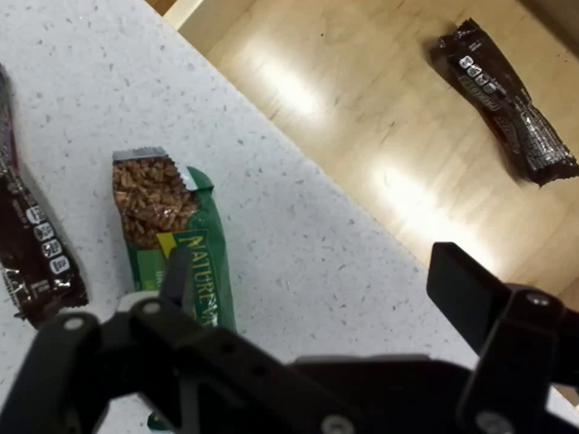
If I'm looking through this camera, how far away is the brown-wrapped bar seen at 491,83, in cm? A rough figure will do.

around 32 centimeters

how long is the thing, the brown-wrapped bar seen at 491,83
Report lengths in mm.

around 132 millimeters

